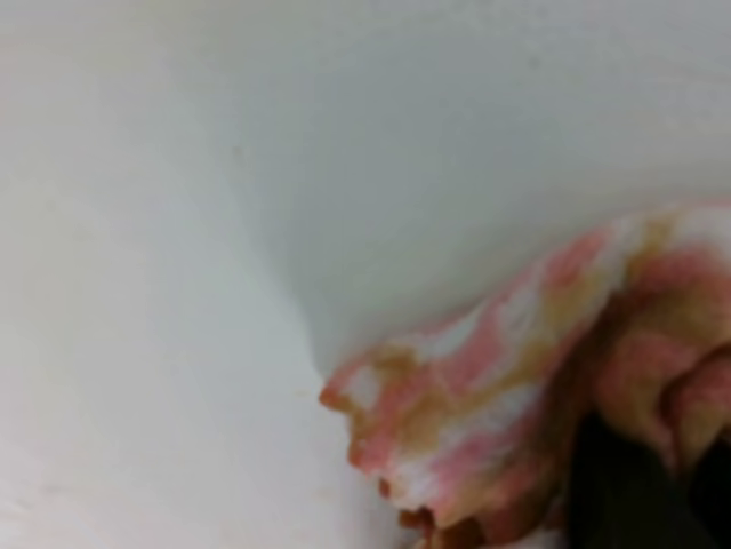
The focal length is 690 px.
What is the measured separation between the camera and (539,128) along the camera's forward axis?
12.6 cm

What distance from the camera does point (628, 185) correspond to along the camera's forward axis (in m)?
0.13

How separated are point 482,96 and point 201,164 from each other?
0.05 meters

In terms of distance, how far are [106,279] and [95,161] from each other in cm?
2.2

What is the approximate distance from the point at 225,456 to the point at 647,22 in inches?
4.43

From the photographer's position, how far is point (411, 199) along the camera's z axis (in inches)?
5.11

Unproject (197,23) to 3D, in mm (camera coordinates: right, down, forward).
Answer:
(-28, -49, 126)

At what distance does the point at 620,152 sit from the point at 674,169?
0.033 ft

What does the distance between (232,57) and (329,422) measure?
7.2 cm

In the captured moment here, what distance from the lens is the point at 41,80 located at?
5.07 inches

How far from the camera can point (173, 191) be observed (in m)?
0.13

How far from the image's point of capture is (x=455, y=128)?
0.13m

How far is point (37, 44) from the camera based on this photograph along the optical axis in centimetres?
12.7

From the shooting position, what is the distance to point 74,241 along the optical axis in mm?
134

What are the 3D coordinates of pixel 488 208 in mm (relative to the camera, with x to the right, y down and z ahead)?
(25, -16, 129)

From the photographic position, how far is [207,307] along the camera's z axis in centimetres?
13.6

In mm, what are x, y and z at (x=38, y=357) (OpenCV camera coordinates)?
(-62, 12, 139)
